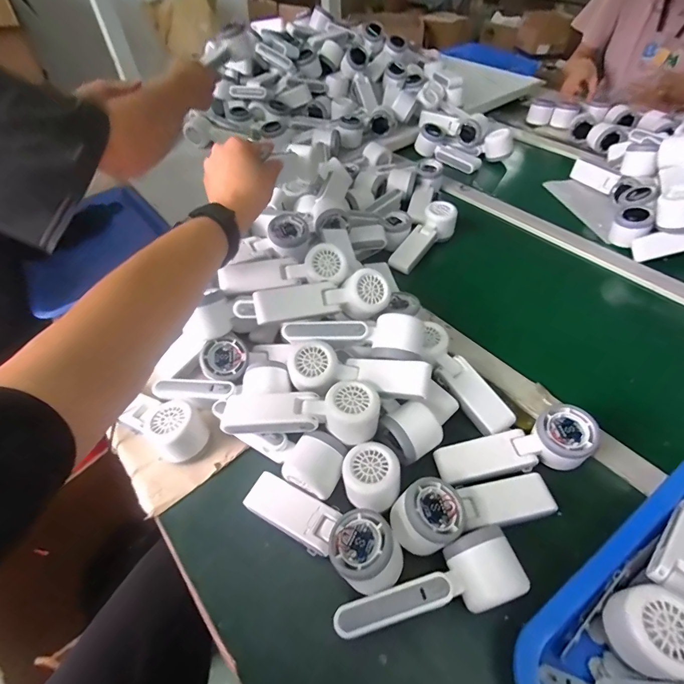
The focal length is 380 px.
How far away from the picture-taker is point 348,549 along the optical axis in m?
0.332

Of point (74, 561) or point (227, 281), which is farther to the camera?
point (74, 561)

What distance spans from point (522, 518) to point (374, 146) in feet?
2.604

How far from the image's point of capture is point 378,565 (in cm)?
31.3

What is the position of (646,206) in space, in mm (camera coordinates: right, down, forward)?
(549, -244, 682)

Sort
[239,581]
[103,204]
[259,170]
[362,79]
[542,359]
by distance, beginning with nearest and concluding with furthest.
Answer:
1. [239,581]
2. [259,170]
3. [542,359]
4. [103,204]
5. [362,79]

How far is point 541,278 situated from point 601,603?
1.530 ft

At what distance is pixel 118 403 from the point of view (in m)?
0.270

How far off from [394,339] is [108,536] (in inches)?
36.97

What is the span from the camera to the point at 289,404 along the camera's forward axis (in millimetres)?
402

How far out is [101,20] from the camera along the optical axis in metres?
0.965

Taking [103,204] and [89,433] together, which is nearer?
[89,433]

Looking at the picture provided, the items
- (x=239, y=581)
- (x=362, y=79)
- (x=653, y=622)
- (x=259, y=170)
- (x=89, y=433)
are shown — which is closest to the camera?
(x=89, y=433)

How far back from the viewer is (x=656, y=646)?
27.7 centimetres

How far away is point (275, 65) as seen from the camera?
1.057 m

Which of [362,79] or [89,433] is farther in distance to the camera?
[362,79]

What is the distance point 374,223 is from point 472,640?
574mm

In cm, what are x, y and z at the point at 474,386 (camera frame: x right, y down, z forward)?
(16.1, 5.4, 45.7)

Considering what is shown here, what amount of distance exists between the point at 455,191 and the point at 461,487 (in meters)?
0.647

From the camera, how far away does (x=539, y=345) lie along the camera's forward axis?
635 mm

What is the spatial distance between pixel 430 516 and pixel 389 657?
12.0 centimetres

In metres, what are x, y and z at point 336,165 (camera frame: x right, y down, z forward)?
(-0.010, -0.338, 0.721)

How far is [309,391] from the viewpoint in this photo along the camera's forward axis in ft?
1.373
